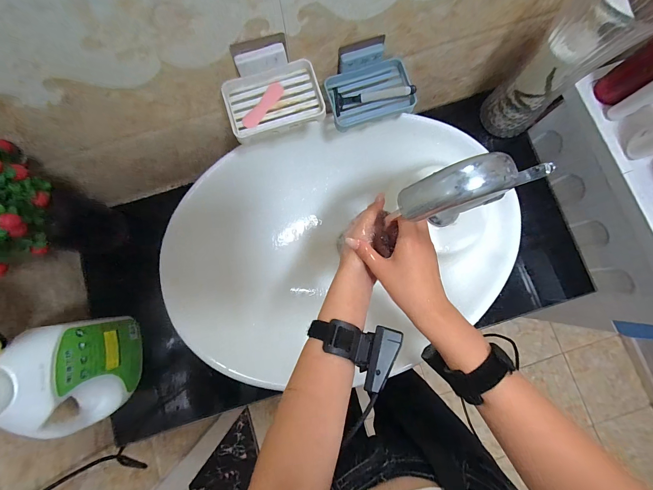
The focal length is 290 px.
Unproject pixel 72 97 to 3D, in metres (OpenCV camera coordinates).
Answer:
(-0.309, -0.179, 0.351)

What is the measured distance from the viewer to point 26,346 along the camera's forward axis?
37.8 cm

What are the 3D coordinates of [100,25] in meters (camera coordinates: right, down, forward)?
(-0.226, -0.219, 0.289)

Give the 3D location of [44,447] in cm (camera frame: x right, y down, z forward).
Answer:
(-42.9, 30.8, 44.0)

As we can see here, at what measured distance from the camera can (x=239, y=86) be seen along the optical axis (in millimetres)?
393

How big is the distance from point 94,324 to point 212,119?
38.2cm

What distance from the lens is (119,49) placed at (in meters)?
0.316

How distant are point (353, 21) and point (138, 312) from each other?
0.693 meters

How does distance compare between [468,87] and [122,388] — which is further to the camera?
[468,87]

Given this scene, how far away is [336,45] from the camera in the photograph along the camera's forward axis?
1.305 feet

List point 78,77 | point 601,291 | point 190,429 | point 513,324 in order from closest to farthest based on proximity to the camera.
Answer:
point 78,77
point 601,291
point 190,429
point 513,324

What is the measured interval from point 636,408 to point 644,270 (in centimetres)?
114.2

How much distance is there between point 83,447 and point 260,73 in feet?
2.214

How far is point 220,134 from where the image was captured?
1.595 ft

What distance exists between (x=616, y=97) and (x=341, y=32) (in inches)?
18.65

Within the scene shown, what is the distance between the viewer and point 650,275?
0.491 m

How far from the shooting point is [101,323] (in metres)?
0.485

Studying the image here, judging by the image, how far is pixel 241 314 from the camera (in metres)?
0.510

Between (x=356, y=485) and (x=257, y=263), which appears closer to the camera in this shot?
(x=356, y=485)

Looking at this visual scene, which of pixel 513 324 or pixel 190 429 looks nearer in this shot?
pixel 190 429

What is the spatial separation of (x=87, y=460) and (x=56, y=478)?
0.052 m

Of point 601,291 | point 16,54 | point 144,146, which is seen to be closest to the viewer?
point 16,54

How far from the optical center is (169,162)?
0.550 meters
